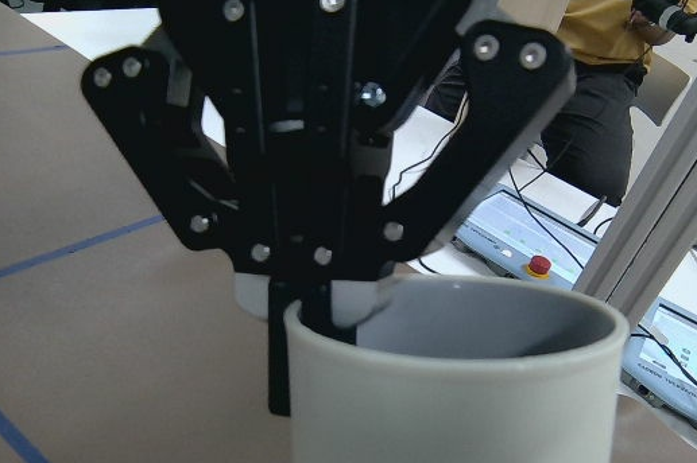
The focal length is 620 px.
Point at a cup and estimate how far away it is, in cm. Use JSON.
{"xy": [452, 432], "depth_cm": 12.7}
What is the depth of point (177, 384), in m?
0.47
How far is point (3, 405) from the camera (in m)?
0.42
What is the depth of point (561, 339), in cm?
17.6
